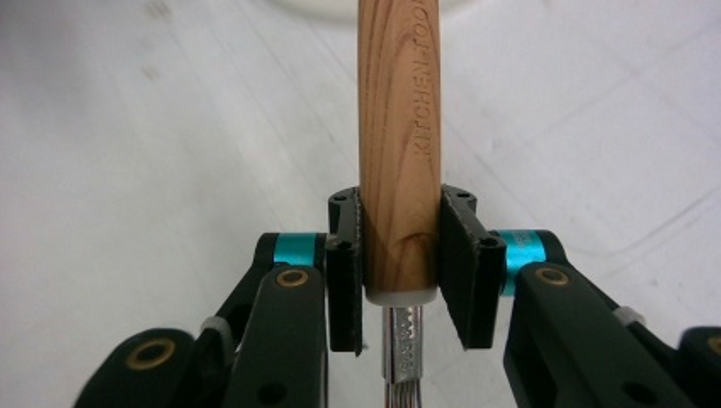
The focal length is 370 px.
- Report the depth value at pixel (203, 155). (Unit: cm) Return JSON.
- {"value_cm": 20.4}
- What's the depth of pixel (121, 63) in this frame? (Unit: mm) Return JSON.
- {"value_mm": 239}
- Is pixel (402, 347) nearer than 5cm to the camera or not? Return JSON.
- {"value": false}
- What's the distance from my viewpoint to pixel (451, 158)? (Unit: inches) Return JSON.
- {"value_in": 7.4}
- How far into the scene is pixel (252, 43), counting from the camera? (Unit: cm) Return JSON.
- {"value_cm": 23.2}
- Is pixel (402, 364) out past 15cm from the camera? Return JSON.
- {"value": false}
